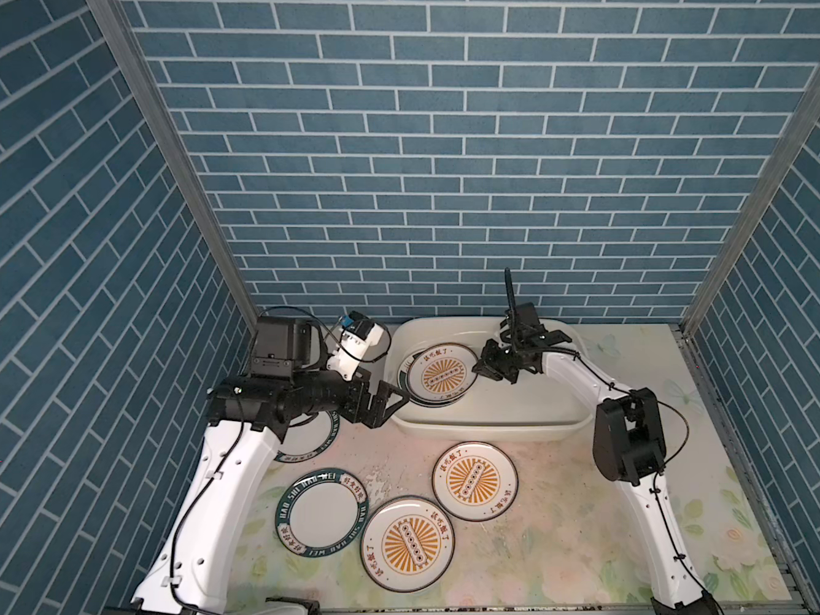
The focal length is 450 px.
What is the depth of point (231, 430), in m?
0.469
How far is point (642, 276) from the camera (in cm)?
115.1
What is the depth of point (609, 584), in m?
0.823
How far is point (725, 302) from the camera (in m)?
1.128
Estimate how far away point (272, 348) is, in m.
0.544
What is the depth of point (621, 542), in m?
0.870
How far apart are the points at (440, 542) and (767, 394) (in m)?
0.759
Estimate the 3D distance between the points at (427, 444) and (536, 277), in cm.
50.0
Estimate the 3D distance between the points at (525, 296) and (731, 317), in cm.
50.1
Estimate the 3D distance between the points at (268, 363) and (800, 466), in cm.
97.6
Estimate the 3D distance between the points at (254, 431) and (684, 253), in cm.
104.1
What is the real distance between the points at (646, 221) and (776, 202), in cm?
25.3
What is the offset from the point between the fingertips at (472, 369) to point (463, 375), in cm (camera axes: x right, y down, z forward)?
-2.3, 1.3, 1.0
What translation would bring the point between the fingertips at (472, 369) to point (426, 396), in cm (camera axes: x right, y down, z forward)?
-10.9, 6.3, -2.1
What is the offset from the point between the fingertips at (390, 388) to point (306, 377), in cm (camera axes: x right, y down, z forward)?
-9.2, -2.1, -13.0
